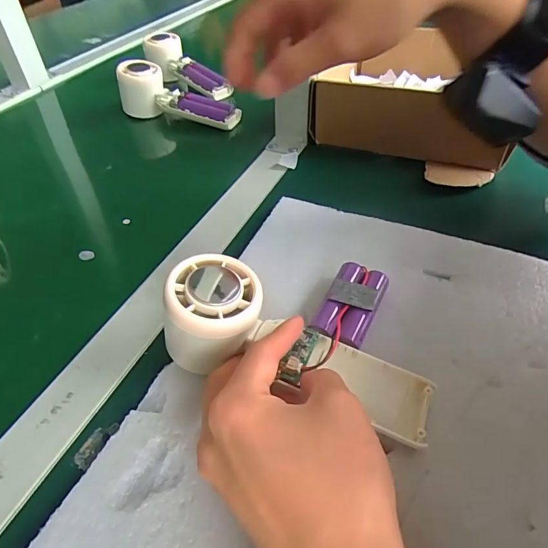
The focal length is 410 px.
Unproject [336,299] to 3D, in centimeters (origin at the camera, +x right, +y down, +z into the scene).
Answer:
(4.1, 1.7, 27.5)

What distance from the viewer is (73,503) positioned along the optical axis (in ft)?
0.67

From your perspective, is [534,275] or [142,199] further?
[142,199]

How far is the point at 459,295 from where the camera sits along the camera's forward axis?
0.30m

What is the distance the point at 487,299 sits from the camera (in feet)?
0.98

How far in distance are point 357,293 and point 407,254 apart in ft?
0.25

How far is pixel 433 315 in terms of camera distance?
292 mm

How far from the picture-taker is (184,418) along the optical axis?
0.780 ft

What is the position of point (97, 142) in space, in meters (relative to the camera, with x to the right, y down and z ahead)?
(-0.306, -0.228, 0.712)

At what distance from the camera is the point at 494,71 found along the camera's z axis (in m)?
0.25

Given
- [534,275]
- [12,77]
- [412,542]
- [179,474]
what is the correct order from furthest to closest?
[12,77] → [534,275] → [179,474] → [412,542]

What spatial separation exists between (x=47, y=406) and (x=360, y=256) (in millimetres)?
245

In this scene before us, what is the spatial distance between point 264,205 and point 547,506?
29.9 centimetres

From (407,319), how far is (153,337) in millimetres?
180

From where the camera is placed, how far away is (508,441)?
226mm

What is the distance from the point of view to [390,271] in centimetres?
31.9

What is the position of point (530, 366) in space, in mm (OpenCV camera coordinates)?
(160, 58, 258)

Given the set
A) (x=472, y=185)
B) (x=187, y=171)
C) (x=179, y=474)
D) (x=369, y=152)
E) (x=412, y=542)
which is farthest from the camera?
(x=187, y=171)

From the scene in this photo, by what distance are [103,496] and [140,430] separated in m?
0.04

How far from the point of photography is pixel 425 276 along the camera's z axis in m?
0.32

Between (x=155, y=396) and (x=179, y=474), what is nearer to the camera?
(x=179, y=474)

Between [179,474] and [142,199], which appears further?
[142,199]

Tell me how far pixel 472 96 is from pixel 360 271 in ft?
0.42
